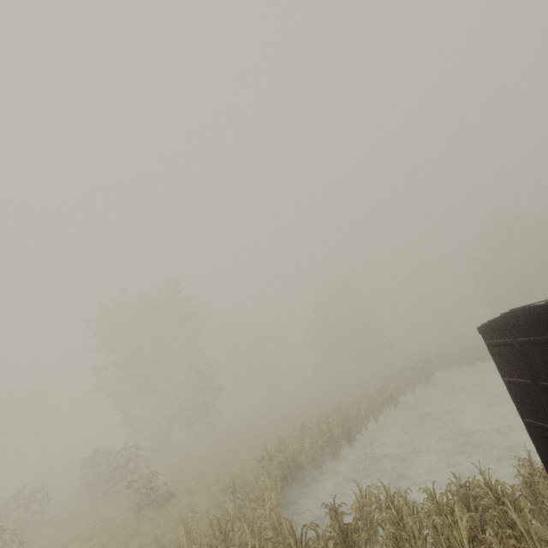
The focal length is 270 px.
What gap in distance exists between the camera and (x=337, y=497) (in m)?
11.8

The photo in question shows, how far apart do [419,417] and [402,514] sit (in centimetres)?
1510

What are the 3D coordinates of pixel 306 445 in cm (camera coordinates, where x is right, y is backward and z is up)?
(185, -1534, -961)

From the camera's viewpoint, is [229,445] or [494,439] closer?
[494,439]

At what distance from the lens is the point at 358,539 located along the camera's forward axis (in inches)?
274

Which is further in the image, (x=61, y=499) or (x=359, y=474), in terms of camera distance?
(x=61, y=499)

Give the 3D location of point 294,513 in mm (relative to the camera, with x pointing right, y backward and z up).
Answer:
(841, -11445, -9997)

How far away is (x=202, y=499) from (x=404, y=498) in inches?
428

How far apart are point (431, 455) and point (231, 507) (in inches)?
385

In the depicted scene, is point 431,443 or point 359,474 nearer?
point 359,474

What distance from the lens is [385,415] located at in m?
21.4

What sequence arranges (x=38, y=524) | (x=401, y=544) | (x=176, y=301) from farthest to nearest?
1. (x=176, y=301)
2. (x=38, y=524)
3. (x=401, y=544)

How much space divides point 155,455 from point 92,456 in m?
7.48

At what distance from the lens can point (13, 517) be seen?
593 inches

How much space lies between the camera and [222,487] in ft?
47.8

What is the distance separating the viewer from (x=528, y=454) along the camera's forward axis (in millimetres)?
8344

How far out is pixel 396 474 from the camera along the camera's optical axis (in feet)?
41.1

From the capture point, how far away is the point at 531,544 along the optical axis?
5.76 m

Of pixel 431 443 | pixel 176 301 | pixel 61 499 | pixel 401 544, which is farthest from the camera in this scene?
pixel 176 301

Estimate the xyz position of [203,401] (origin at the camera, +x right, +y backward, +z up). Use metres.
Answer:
(-6.98, -27.08, -12.57)
